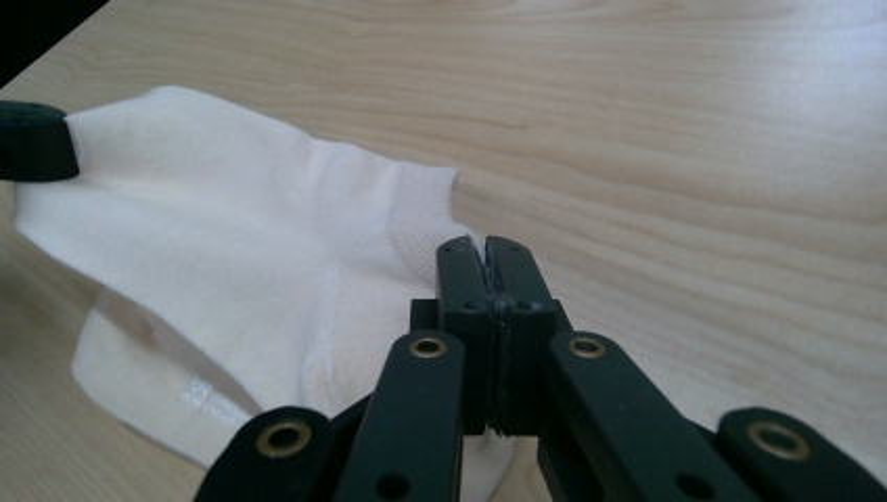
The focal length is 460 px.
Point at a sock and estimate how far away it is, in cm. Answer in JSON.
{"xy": [256, 235], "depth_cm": 15.2}
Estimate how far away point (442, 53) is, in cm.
25.1
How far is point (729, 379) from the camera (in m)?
0.131
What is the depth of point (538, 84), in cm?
21.7
